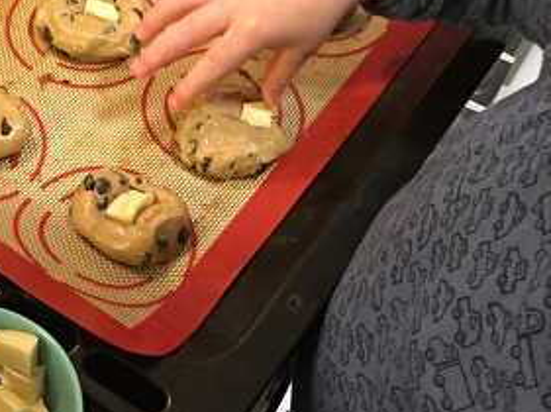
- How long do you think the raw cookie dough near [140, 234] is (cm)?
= 5.7
